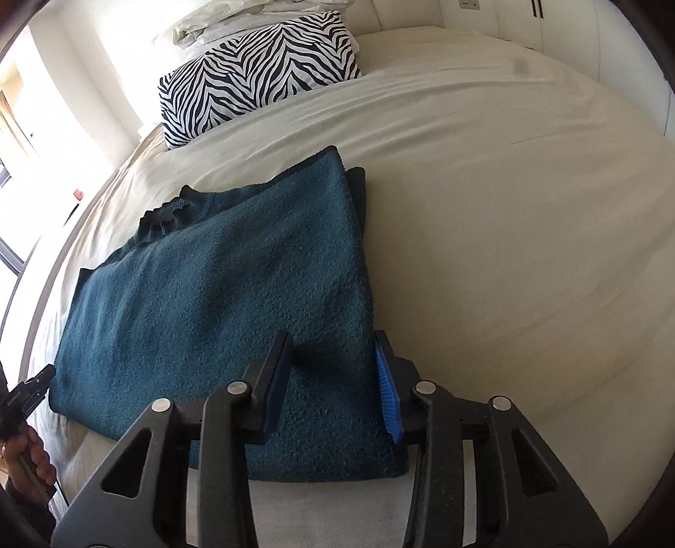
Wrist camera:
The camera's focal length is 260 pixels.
1. Is point x=446, y=156 further back in the scene than point x=257, y=400?
yes
2. What's the camera's distance to point x=367, y=197?
236 millimetres
3. Estimate the distance from the camera to point x=349, y=162.
277 millimetres
4. If I'm looking through this camera, how far away is point x=476, y=224?
180 millimetres
5. What's the range from the camera to point x=403, y=278?
177 millimetres
6. Determine the distance from point x=367, y=197 to point x=257, y=400.
205 millimetres
7. please estimate depth for point x=473, y=361
130 millimetres
